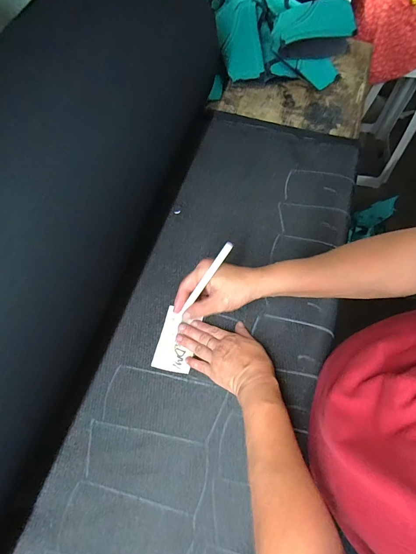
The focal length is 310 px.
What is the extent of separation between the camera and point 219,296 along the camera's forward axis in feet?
1.25

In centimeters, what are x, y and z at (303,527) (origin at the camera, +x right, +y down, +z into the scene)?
(7.7, 20.1, 25.1)

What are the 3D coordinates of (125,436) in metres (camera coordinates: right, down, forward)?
(-0.112, 0.218, 0.426)

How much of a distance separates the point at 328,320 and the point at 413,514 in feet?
1.01

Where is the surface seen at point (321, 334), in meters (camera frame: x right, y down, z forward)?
(0.171, 0.087, 0.474)

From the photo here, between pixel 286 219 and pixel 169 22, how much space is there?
14.44 inches

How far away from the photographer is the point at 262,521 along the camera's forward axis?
269mm

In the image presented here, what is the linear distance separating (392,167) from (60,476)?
5.438 ft

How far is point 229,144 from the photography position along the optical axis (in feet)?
2.04

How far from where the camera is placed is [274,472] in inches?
11.37

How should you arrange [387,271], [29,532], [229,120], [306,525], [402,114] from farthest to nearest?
[402,114]
[229,120]
[29,532]
[387,271]
[306,525]

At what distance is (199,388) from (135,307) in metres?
0.16

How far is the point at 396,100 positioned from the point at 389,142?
18.1 cm

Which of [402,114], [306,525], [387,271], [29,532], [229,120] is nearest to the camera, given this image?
[306,525]

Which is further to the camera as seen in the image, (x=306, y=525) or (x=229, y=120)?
(x=229, y=120)

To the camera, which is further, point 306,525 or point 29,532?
point 29,532

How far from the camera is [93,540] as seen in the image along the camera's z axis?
383 mm

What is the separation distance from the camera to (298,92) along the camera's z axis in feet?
2.21

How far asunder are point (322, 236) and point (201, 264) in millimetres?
250

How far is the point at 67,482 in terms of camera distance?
40.6 cm

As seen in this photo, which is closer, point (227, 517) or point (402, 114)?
point (227, 517)

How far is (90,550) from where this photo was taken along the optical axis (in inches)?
14.96

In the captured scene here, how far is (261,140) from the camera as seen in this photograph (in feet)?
2.06
